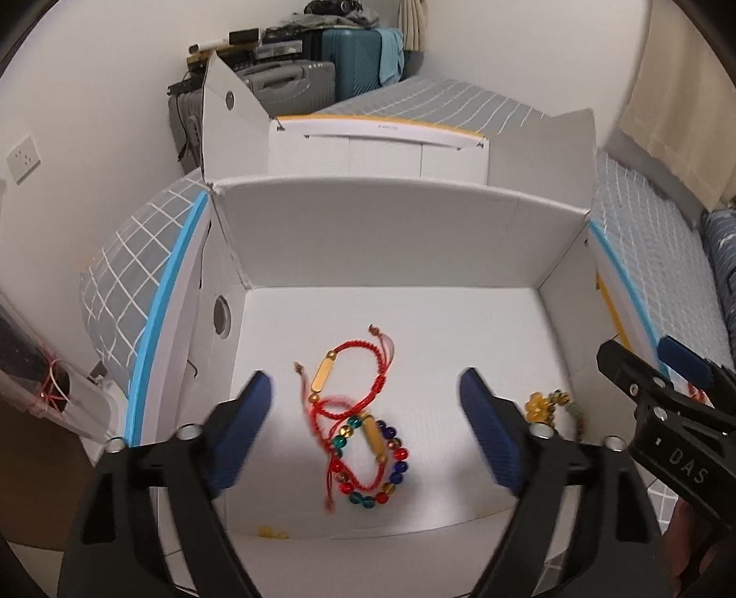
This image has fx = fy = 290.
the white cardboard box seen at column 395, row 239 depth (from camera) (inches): 9
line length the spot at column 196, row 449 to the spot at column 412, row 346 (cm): 20
